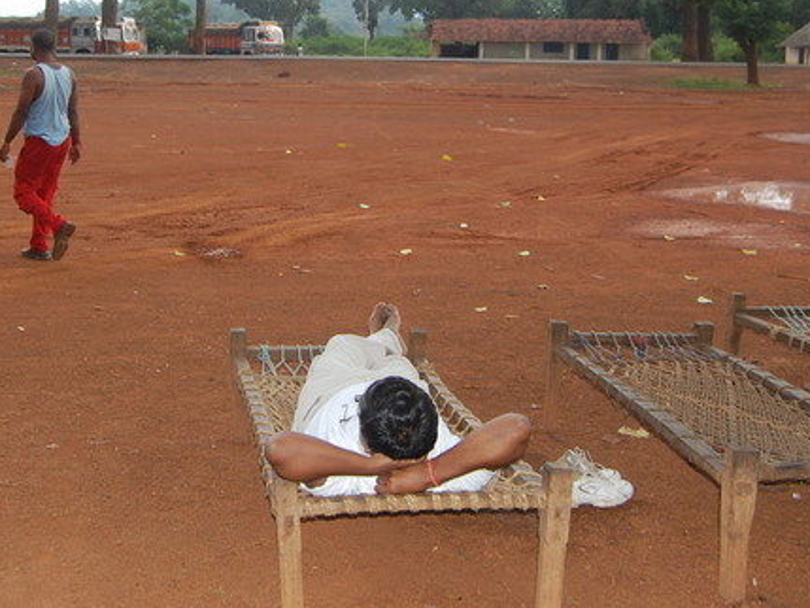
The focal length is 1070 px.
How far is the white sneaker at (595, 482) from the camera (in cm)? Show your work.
Edge pixels: (558, 459), (629, 501)
Real span across the line of sight ~ 30.4 cm
Apparent span = sqrt((629 - 558)**2 + (501 - 459)**2) = 82 px
Distance = focal length * real span / apparent span = 1070 * 30.4 / 82 = 396.7 cm
